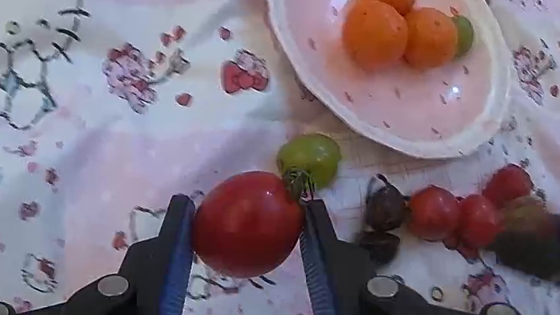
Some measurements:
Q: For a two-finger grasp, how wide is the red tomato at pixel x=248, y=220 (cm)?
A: Approximately 3.1 cm.
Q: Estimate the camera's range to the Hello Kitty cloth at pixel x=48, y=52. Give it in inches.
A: Looks like 8.4 in.
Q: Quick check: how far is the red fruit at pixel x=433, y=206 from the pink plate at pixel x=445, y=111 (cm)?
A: Best guess: 8.3 cm.
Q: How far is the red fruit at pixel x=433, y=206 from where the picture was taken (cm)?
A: It's roughly 20.7 cm from the lens.
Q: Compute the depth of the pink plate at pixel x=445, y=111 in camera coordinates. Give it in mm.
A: Maybe 260 mm.
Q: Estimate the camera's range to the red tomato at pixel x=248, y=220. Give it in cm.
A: About 10.2 cm.
